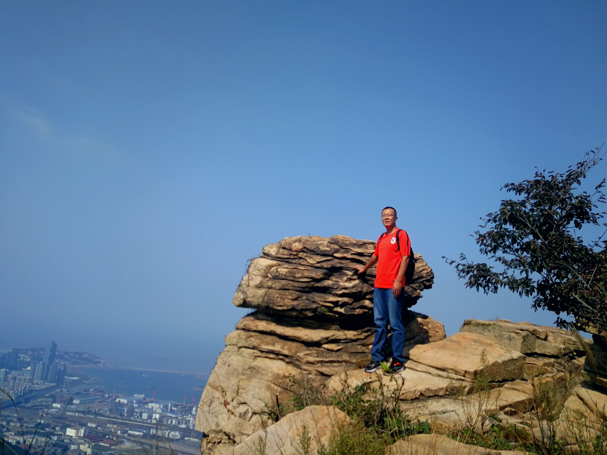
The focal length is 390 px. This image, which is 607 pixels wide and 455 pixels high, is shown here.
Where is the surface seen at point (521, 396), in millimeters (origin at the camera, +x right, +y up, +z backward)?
(3732, -2903, -6747)

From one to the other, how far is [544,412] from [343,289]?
414cm

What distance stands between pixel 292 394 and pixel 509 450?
4244 mm

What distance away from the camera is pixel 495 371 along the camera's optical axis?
733cm

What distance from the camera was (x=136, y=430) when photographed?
20.6 feet

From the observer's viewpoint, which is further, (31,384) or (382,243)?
(31,384)

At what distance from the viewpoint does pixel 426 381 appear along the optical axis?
22.8 feet

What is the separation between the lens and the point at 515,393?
6864 mm

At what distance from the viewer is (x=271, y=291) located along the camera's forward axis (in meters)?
9.05

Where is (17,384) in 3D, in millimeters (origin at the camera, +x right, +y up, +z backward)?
(-5844, -3226, -8036)

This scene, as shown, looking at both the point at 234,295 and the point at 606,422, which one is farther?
the point at 234,295

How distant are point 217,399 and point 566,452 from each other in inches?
257

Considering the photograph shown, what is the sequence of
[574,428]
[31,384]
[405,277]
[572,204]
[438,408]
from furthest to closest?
1. [572,204]
2. [31,384]
3. [405,277]
4. [438,408]
5. [574,428]

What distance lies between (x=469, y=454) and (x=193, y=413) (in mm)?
6533

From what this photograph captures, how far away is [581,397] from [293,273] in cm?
585

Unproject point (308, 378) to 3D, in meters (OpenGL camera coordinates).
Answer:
(0.09, -3.09, -8.04)

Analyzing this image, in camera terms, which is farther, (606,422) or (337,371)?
(337,371)

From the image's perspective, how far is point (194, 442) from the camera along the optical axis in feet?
24.5

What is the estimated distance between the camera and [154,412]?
6.09m

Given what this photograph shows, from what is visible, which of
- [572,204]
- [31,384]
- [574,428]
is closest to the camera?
[574,428]

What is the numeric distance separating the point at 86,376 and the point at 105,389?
6.17 metres

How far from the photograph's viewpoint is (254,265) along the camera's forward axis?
9.74 metres

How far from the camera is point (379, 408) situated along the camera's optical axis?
18.9 ft
